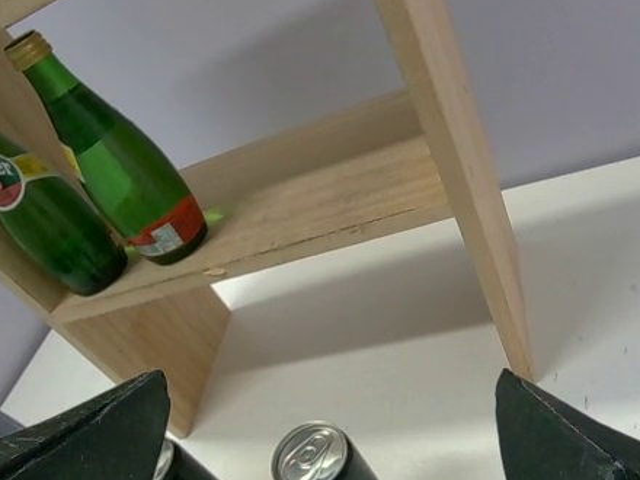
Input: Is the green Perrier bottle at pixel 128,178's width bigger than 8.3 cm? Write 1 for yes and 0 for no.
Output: 0
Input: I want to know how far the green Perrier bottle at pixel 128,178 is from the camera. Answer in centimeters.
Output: I'd estimate 42.6 cm.
